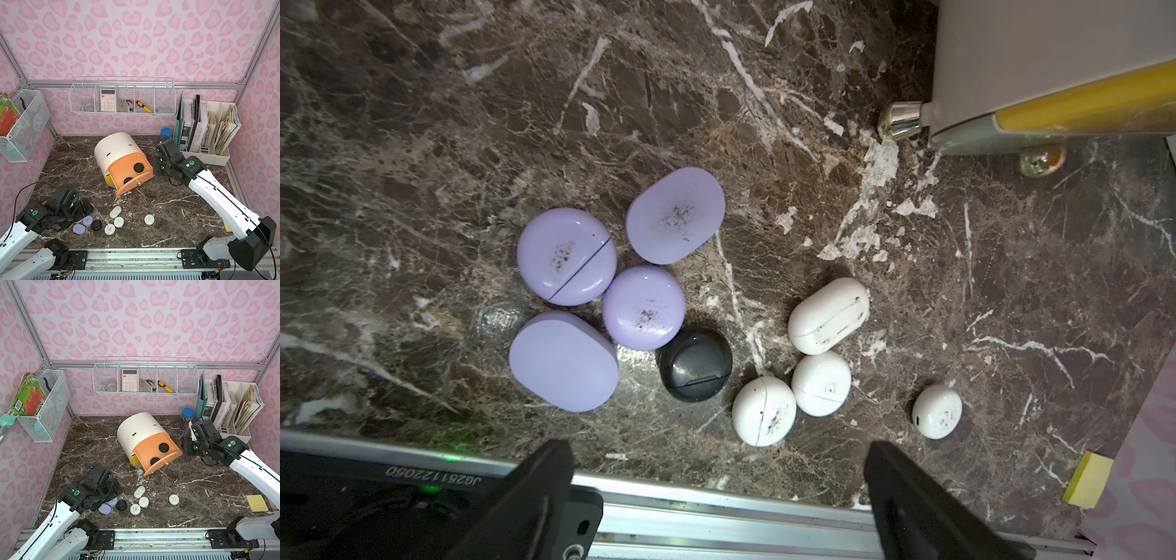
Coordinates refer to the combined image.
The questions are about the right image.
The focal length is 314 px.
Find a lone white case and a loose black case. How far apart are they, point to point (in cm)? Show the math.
Lone white case: at (937, 412), depth ≈ 28.8 cm
Loose black case: at (695, 364), depth ≈ 20.0 cm
Offset across the image ≈ 22.5 cm
Depth offset = 28.8 - 20.0 = 8.8 cm
Straight-line distance = √(offset across the image² + depth offset²) = √(22.5² + 8.8²) = 24.2 cm
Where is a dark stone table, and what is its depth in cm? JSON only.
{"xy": [813, 97], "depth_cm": 21.1}
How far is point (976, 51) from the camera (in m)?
0.148
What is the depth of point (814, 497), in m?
0.287
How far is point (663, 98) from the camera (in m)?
0.182
